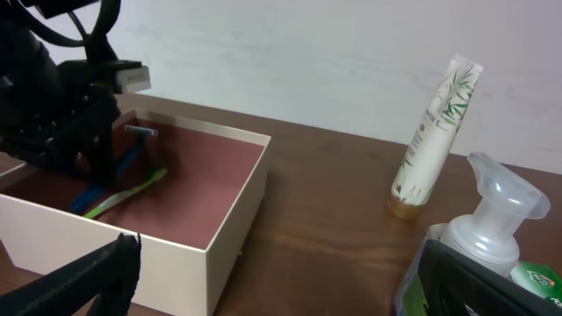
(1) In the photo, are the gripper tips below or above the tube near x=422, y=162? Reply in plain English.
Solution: In the photo, the gripper tips are below the tube near x=422, y=162.
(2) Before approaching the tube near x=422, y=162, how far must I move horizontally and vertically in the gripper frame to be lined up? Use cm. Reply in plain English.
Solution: In gripper coordinates, pointing the fingers straight at the tube near x=422, y=162 calls for a shift of 16.9 cm right and 7.4 cm down.
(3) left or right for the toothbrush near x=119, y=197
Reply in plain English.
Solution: With respect to the fingers, the toothbrush near x=119, y=197 is located on the left.
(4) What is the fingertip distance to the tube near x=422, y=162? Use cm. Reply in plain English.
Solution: From the fingertips, the distance to the tube near x=422, y=162 comes to 29.6 cm.
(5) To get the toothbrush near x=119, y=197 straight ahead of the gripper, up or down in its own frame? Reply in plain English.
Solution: For pointing at the toothbrush near x=119, y=197, the required vertical shift in the gripper's frame is down.
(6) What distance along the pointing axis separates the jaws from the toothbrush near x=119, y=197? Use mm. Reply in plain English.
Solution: Along the gripper's pointing direction, the toothbrush near x=119, y=197 lies ahead of the fingertips by 220 mm.
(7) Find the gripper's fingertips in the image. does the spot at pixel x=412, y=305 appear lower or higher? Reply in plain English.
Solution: The spot at pixel x=412, y=305 is lower in the image.
